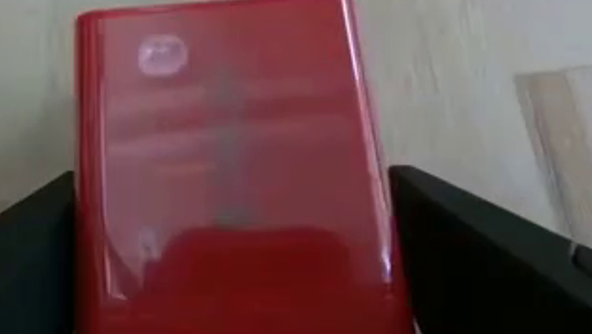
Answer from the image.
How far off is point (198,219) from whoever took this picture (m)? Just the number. 0.088
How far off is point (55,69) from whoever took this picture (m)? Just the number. 0.115
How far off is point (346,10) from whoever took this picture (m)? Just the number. 0.097
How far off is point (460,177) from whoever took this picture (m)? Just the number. 0.117
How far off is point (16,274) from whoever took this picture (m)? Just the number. 0.070
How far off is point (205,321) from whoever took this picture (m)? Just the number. 0.086
